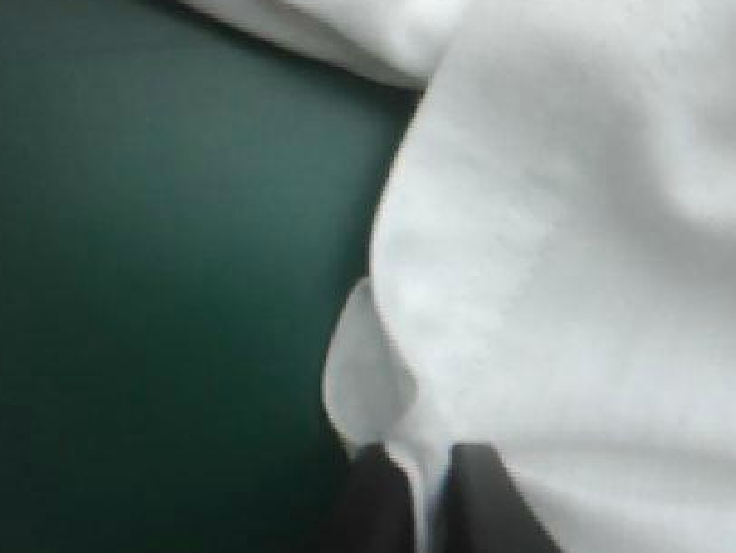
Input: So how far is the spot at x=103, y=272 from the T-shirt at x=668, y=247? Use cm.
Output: ~7.8 cm
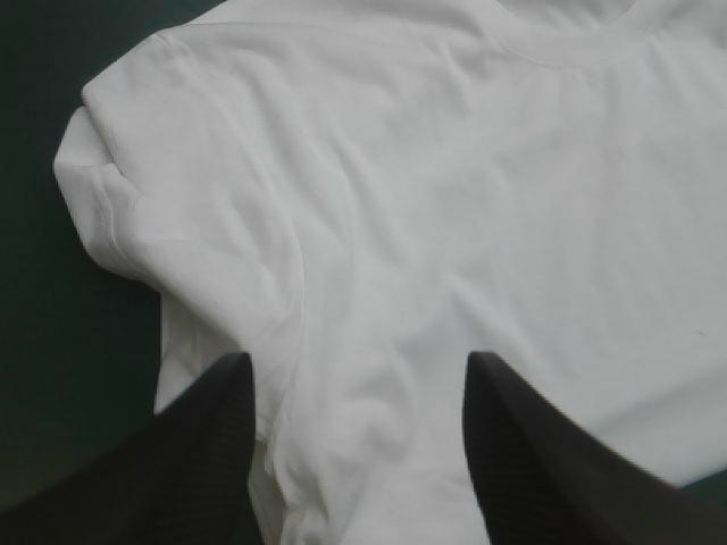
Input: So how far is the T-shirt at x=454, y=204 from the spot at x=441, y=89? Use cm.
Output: ~7.0 cm
